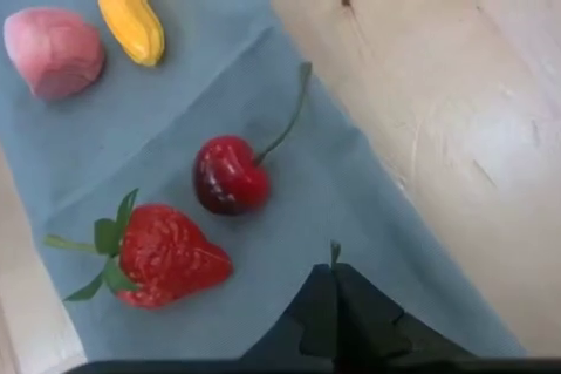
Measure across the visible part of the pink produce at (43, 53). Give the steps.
Physical size ≈ 3.0 cm
Edges: (14, 63), (97, 35)
Apparent size = sqrt((97 - 14)^2 + (63 - 35)^2) = 88 px
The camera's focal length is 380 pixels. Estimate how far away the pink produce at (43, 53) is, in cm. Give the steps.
Depth = focal length * physical size / apparent size = 380 * 3.0 / 88 = 13.0 cm
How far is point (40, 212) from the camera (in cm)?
14.1
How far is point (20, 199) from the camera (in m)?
0.15
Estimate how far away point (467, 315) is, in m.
0.10
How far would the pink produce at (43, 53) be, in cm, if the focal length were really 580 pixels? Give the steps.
Depth = focal length * physical size / apparent size = 580 * 3.0 / 88 = 19.8 cm
